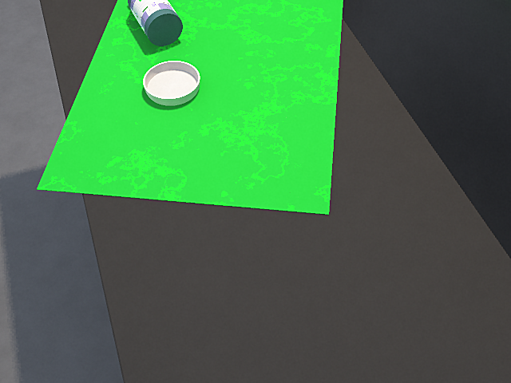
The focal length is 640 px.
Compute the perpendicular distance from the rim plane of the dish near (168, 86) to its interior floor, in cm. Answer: roughly 1.5 centimetres
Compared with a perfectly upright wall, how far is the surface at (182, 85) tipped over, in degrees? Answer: roughly 90 deg
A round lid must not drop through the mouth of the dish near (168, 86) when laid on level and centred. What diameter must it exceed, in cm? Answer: roughly 8.6 centimetres
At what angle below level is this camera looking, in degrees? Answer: roughly 51 deg
